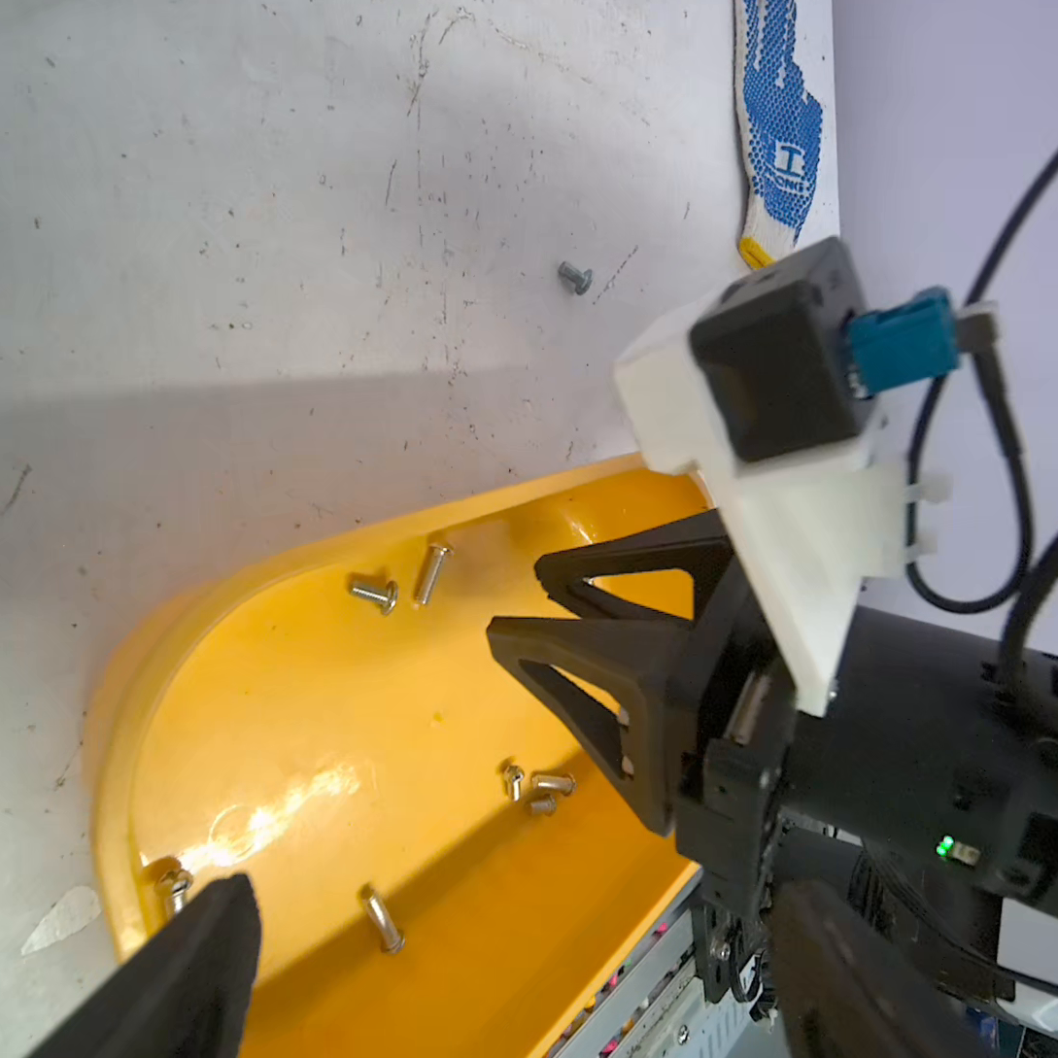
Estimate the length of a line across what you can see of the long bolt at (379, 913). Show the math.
Physical size ≈ 2.4 cm
Endpoints: (367, 885), (396, 952)
Apparent size = √((396 - 367)² + (952 - 885)²) = 73 px
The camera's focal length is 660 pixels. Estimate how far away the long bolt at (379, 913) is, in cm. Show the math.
Depth = focal length × physical size / apparent size = 660 × 2.4 / 73 = 21.7 cm
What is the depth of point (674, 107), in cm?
37.6
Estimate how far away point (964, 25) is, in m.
0.518
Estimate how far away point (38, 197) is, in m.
0.164
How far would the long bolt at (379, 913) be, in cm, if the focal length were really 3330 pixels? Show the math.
Depth = focal length × physical size / apparent size = 3330 × 2.4 / 73 = 109.5 cm
